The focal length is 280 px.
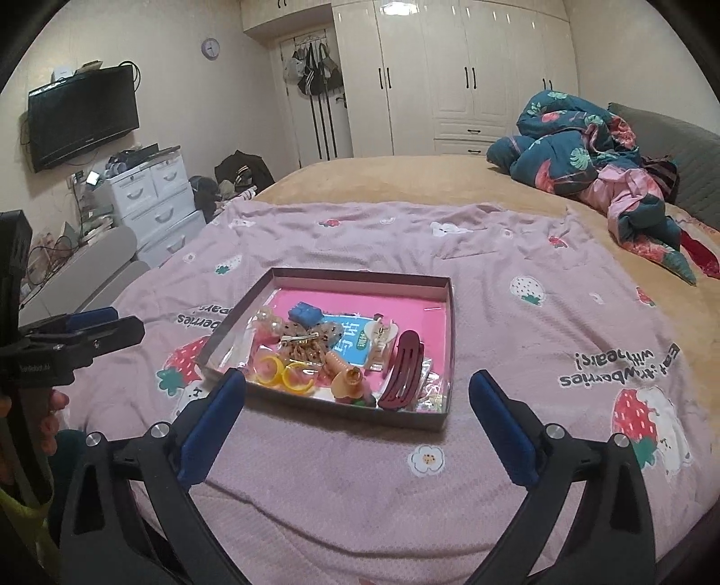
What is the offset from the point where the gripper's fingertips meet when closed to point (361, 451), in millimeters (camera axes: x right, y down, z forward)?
(3, 113, 108)

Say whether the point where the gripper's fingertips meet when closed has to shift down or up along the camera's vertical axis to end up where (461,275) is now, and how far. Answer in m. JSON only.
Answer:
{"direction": "up", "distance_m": 0.071}

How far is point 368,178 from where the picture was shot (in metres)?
1.111

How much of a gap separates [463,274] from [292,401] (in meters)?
0.332

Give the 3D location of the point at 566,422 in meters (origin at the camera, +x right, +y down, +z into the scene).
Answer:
(0.222, 0.134, 0.207)

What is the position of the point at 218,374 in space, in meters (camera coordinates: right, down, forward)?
(-0.164, 0.093, 0.289)

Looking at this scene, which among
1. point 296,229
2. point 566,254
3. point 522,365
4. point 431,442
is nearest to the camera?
point 431,442

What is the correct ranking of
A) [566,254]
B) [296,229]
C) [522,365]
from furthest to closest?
1. [296,229]
2. [566,254]
3. [522,365]

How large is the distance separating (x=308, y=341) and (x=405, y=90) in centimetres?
262.3

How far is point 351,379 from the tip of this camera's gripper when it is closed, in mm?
139

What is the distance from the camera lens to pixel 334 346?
35.5 cm

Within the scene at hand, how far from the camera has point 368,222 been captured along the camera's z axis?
0.642 meters

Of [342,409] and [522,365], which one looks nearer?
[342,409]

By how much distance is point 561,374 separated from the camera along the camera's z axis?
25.9 cm

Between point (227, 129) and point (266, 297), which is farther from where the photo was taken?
point (227, 129)

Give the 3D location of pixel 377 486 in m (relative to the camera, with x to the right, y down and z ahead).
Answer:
(0.018, 0.171, 0.205)

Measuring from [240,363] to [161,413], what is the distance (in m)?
0.138

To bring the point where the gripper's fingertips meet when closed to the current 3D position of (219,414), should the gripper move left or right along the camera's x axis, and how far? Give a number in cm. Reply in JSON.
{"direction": "left", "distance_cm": 4.9}

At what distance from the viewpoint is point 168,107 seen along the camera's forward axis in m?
1.344

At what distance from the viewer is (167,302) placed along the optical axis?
471 mm

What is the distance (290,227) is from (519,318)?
1.852 ft

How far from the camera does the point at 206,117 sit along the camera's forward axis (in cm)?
175.7

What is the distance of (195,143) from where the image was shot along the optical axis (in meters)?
1.728

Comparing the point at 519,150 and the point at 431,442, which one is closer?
the point at 431,442

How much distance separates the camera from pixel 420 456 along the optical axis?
22.5cm

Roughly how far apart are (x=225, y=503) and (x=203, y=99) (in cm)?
267.9

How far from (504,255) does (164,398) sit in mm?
613
